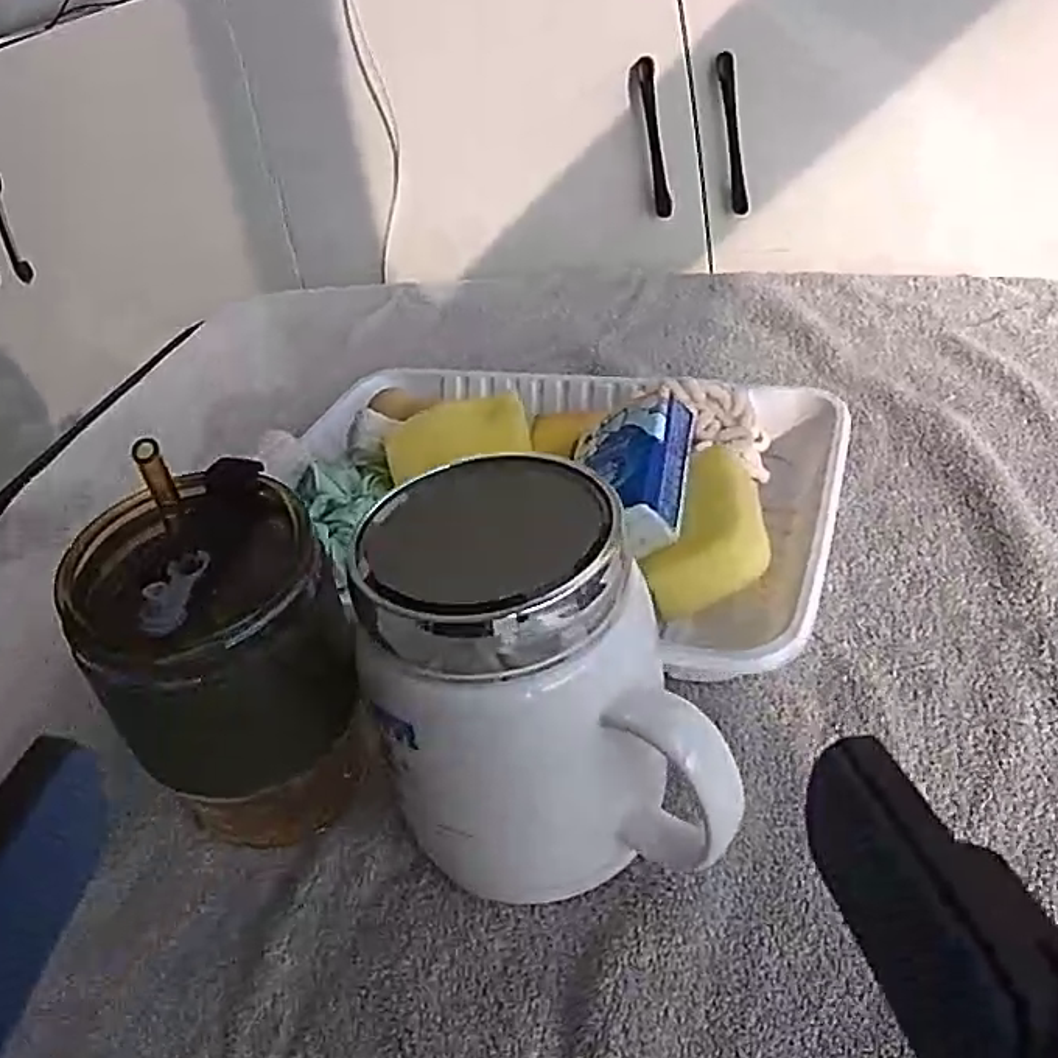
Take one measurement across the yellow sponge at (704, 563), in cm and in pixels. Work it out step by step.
True span ≈ 6.6 cm
Edge pixels: (676, 618), (749, 475)
Span in pixels = √((749 - 676)² + (618 - 475)²) = 161 px
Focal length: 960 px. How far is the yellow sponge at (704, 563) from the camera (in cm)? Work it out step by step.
Distance from the camera = focal length × true span / span in pixels = 960 × 6.6 / 161 = 39.4 cm
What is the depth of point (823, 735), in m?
0.315
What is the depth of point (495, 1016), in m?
0.252
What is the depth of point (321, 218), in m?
0.848
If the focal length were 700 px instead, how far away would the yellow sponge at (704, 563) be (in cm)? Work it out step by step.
Distance from the camera = focal length × true span / span in pixels = 700 × 6.6 / 161 = 28.7 cm
